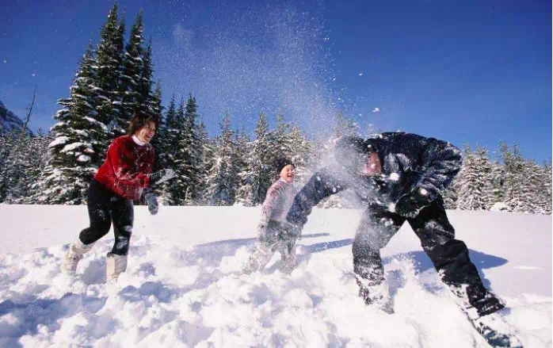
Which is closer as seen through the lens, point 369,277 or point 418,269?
point 369,277

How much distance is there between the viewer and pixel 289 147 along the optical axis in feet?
109

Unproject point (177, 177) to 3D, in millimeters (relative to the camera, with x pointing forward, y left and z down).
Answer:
(25422, 8622, 343)

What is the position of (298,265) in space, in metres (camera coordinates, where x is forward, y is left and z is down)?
(3.70, -0.28, 1.16)

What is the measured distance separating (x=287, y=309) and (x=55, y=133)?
20507 millimetres

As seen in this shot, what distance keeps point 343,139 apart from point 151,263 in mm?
2732

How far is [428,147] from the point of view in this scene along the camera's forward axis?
8.29ft

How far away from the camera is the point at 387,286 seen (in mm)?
2543

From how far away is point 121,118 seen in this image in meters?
19.1

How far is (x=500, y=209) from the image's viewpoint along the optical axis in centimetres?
3788

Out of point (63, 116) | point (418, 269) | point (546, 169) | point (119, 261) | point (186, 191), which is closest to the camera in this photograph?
point (119, 261)

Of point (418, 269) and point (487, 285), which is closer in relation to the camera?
point (487, 285)

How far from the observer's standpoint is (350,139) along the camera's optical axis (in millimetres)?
2795

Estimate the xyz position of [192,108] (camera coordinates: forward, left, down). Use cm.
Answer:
(2845, 811, -631)

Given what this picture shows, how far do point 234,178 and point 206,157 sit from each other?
5.60 metres

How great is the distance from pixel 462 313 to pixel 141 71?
933 inches

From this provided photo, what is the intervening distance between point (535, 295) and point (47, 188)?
21078 millimetres

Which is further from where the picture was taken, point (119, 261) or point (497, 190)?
point (497, 190)

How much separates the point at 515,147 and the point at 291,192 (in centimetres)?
5806

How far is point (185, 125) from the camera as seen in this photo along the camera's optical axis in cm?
2708

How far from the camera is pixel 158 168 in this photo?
11.6ft

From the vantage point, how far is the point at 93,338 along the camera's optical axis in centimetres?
185

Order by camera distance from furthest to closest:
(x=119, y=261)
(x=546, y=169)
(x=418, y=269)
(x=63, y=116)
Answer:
(x=546, y=169), (x=63, y=116), (x=418, y=269), (x=119, y=261)
